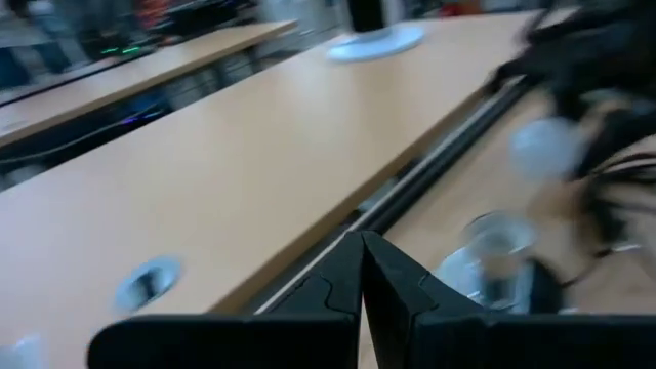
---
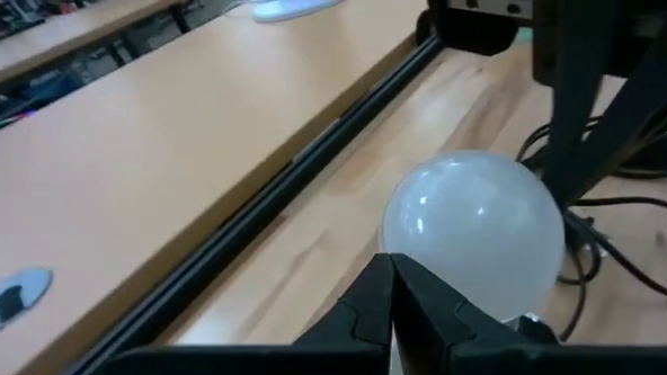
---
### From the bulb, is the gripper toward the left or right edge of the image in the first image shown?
Left

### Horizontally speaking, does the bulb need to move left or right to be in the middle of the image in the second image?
Left

